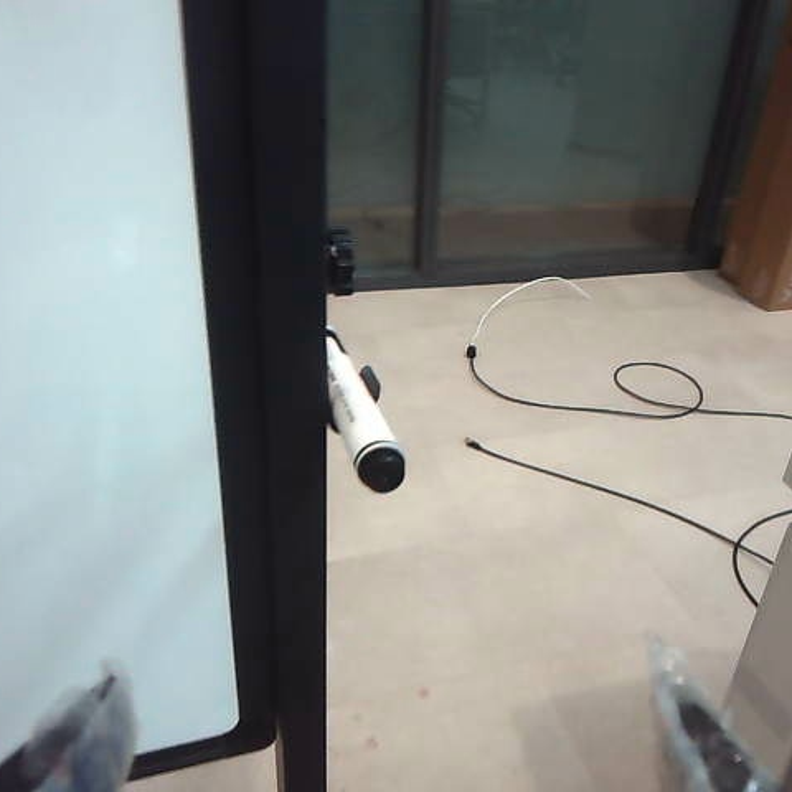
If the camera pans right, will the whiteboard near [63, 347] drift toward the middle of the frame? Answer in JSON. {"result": "no"}
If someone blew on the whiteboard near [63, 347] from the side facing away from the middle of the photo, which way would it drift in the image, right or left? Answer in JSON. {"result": "right"}
